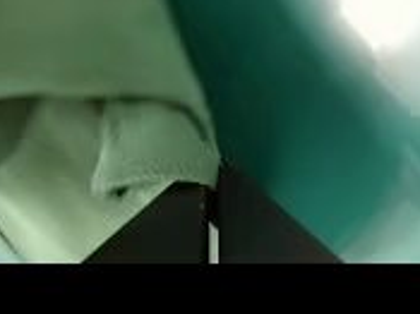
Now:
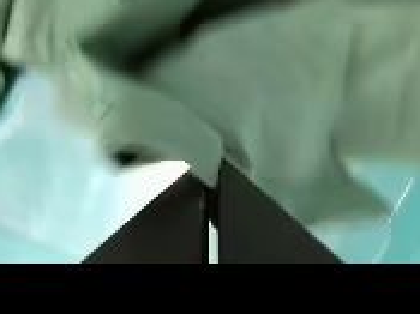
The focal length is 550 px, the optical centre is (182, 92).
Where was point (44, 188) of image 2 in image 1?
out of view
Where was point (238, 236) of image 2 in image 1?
on the gripper
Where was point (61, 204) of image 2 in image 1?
out of view
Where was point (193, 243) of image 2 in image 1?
on the gripper
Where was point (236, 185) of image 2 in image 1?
on the gripper
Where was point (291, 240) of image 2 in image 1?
on the gripper
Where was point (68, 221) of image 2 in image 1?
out of view
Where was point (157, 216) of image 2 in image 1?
on the gripper
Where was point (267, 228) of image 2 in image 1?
on the gripper
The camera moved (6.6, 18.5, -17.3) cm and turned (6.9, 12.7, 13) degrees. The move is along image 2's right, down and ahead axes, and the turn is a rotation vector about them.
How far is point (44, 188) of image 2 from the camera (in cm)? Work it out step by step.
Match in image 1: out of view, so can't triangulate
Depth by eye ≈ 44.9 cm
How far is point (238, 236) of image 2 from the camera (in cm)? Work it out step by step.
Match in image 1: it moves with the camera, so can't triangulate
Depth by eye ≈ 11.9 cm
